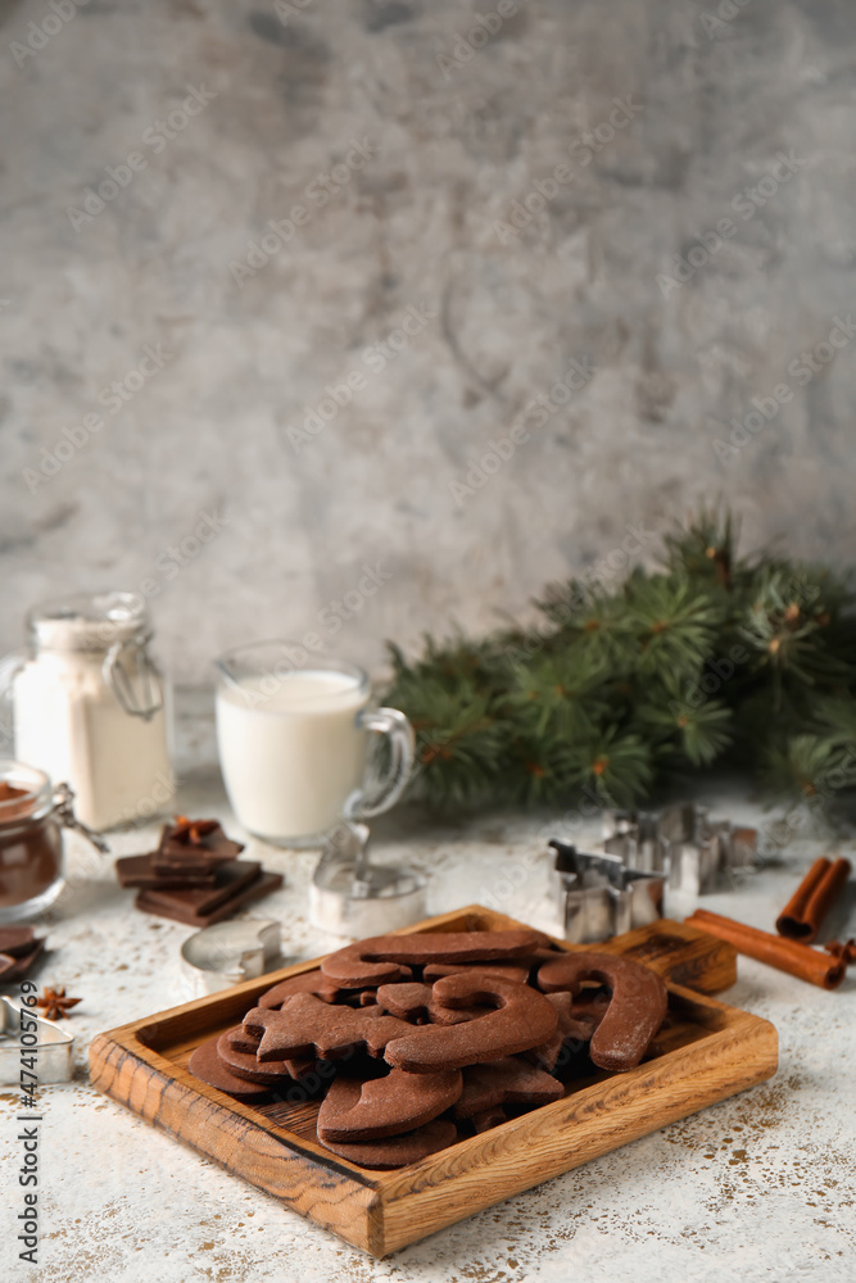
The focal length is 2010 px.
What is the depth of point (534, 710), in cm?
102.8
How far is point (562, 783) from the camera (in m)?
1.032
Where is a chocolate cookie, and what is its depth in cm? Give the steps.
Position in the image: (421, 951)
Edge pixels: (321, 969), (544, 938)
Span in pixels = √((544 − 321)² + (969 − 938)²) = 225 px
Actual span ≈ 8.9 cm
Distance = focal length × actual span ÷ span in pixels = 2010 × 8.9 ÷ 225 = 79.5 cm
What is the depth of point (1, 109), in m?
1.203
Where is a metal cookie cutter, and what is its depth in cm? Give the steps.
Position in the image: (680, 846)
Edge pixels: (603, 832), (755, 857)
Span in pixels = √((755 − 603)² + (857 − 832)²) = 154 px
Actual span ≈ 7.4 cm
Distance = focal length × actual span ÷ span in pixels = 2010 × 7.4 ÷ 154 = 96.6 cm
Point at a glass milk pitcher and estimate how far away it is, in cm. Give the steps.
Position in the image: (303, 742)
Edge pixels: (231, 652), (362, 816)
Span in pixels = √((362 − 231)² + (816 − 652)²) = 210 px
Actual span ≈ 10.4 cm
Distance = focal length × actual span ÷ span in pixels = 2010 × 10.4 ÷ 210 = 99.5 cm
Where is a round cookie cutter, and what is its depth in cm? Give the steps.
Position in the image: (362, 888)
Edge pixels: (318, 865), (419, 919)
Span in pixels = √((419 − 318)² + (919 − 865)²) = 115 px
Actual span ≈ 5.2 cm
Distance = focal length × actual span ÷ span in pixels = 2010 × 5.2 ÷ 115 = 90.9 cm
